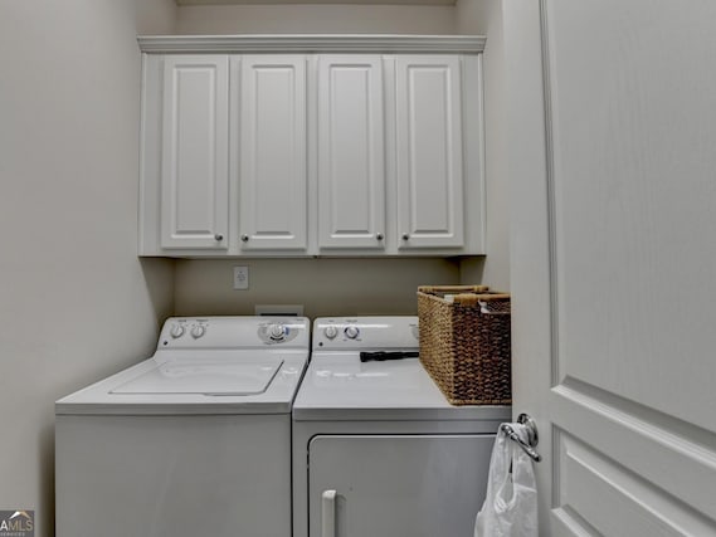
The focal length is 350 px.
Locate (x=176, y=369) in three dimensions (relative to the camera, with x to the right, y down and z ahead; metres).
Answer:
(-0.72, 0.40, 1.38)

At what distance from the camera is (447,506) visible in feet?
3.13

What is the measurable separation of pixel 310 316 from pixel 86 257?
1.03m

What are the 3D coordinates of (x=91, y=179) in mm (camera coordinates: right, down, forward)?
(-964, -322, 1245)

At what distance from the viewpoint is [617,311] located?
1.69ft

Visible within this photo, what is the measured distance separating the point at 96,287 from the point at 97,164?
0.46 meters

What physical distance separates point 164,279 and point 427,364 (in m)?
1.40

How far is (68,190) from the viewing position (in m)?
1.13

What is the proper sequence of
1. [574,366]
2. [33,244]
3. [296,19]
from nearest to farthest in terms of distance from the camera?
[574,366], [33,244], [296,19]

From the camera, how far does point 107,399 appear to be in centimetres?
100

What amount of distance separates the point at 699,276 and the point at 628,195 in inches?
5.8

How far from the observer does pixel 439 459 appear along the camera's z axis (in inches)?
38.0

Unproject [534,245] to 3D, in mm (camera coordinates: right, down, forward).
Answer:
(376, -48, 738)

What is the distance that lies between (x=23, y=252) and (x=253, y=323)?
88cm

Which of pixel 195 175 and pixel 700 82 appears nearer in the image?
pixel 700 82

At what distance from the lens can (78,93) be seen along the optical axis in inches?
46.1

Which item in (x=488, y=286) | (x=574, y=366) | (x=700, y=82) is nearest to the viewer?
(x=700, y=82)

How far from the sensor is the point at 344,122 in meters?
1.60

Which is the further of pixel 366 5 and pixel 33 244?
pixel 366 5

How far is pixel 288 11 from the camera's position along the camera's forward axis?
1936mm

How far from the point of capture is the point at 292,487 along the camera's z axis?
37.7 inches

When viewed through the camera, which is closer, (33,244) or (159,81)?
(33,244)

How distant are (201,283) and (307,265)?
1.95ft
